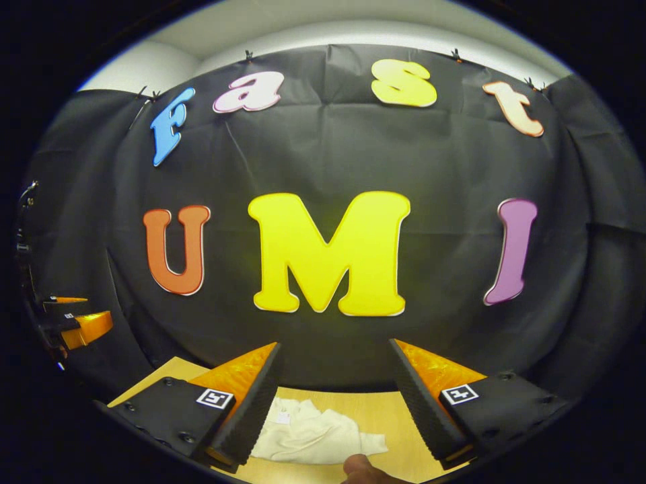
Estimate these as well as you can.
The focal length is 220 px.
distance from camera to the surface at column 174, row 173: 49.4 centimetres.
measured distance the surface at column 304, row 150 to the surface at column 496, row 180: 48.8 centimetres.
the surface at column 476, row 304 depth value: 41.9 centimetres.
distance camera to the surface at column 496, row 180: 38.7 centimetres.
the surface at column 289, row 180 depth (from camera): 47.1 centimetres.
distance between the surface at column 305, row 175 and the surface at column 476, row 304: 54.9 centimetres.
